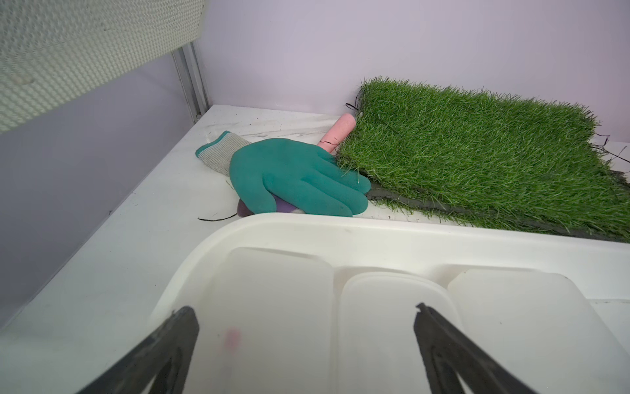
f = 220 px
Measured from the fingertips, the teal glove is 0.181 m away.
